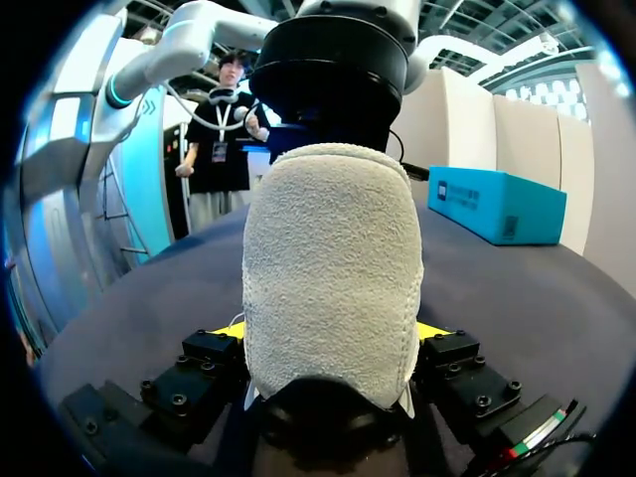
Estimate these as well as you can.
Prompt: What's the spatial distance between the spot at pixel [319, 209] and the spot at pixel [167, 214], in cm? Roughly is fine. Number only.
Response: 270

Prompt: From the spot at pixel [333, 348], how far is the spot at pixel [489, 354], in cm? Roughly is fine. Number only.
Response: 14

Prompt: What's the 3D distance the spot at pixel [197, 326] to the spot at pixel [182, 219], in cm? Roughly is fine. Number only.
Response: 260

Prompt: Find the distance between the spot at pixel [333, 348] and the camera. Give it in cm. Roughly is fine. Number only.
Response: 6

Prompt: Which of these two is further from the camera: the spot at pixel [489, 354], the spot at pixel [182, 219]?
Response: spot at pixel [182, 219]

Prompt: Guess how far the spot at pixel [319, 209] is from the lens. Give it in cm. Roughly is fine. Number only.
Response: 6

